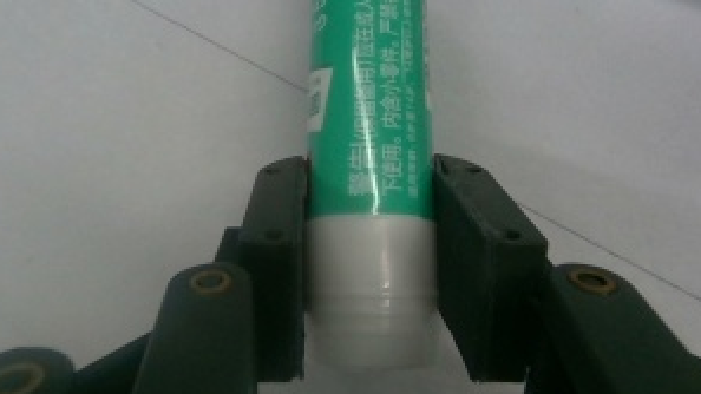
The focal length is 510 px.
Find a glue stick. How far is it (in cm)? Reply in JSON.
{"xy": [369, 225], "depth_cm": 7.7}
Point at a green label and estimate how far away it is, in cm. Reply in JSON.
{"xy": [369, 109], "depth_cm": 8.0}
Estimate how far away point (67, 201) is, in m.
0.136
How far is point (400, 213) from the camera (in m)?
0.078
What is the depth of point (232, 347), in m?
0.056
